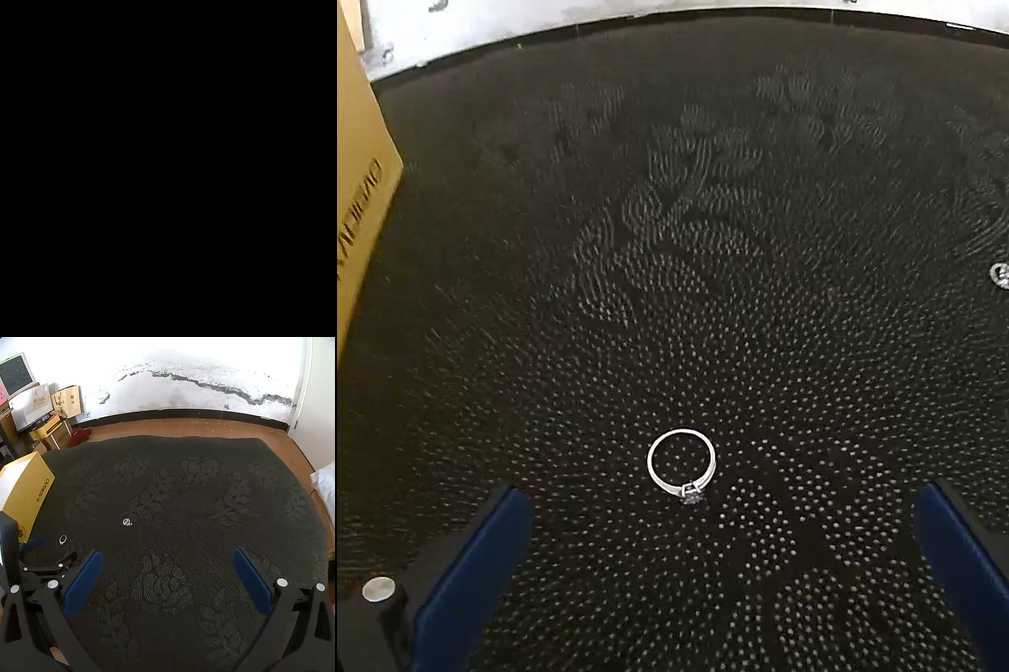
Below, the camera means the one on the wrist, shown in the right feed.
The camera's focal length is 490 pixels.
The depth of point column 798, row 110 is 23.7 cm.
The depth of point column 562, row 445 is 14.0 cm.
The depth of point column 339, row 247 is 15.4 cm.
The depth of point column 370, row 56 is 116.4 cm.
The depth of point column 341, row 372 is 16.1 cm.
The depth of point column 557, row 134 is 23.7 cm.
